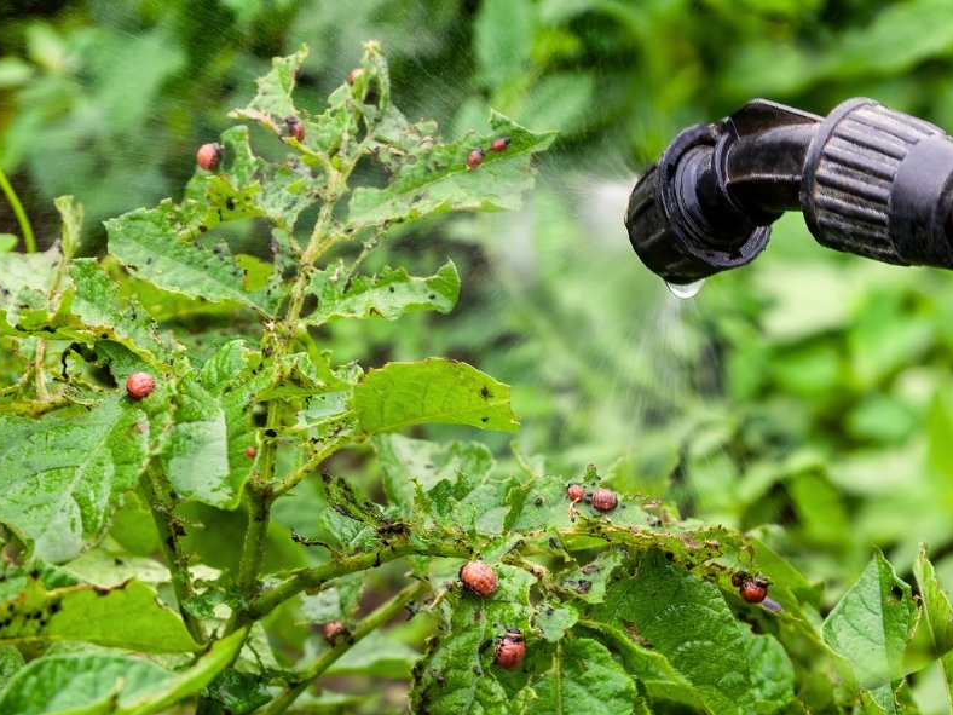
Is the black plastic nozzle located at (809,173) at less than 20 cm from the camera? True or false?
false

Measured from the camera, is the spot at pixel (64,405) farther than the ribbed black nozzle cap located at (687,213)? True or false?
false

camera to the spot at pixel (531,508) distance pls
around 44.2 cm

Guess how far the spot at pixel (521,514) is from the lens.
around 44.2 cm

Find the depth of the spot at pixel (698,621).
around 45.0 cm

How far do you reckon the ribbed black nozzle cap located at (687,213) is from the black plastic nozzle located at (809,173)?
around 5.6 cm

